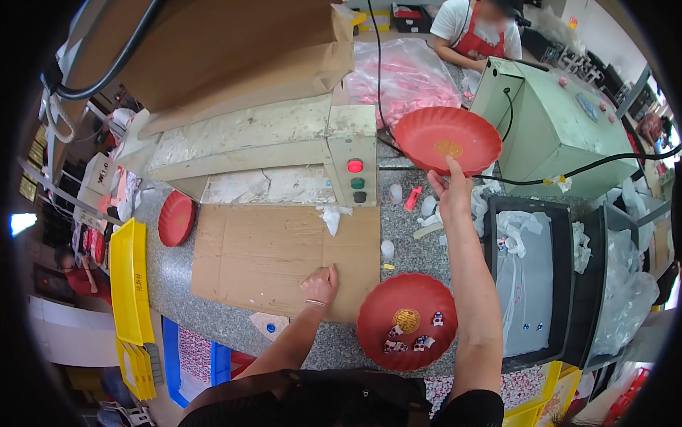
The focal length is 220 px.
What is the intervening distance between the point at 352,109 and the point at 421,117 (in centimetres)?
24.7

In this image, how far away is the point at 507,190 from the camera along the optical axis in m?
0.54

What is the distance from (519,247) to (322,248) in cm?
55.1

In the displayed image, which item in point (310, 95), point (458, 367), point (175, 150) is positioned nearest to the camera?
point (458, 367)

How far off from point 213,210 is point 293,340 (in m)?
0.58

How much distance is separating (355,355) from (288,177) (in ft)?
1.80

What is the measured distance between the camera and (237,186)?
696mm

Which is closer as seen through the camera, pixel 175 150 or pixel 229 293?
pixel 175 150

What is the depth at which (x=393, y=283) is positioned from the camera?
0.50 m

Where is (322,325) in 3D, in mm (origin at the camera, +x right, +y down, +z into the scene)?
(-53, 298, 536)

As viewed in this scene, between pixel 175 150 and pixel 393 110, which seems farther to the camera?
pixel 393 110

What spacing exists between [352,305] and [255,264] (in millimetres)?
311

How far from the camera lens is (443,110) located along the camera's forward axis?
0.49m

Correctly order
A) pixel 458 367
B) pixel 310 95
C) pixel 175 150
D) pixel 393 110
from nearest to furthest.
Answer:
1. pixel 458 367
2. pixel 310 95
3. pixel 175 150
4. pixel 393 110

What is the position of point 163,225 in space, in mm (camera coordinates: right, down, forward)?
(-768, 53, 725)

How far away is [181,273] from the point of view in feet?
2.22

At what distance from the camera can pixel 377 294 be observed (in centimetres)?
49.9

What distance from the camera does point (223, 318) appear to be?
59.6cm

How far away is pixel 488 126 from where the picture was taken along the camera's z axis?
0.41 meters

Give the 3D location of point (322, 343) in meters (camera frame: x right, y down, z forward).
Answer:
(-0.054, 0.349, 0.521)

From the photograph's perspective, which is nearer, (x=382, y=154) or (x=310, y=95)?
(x=310, y=95)

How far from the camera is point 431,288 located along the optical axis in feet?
1.65

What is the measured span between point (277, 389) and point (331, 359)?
0.34 meters
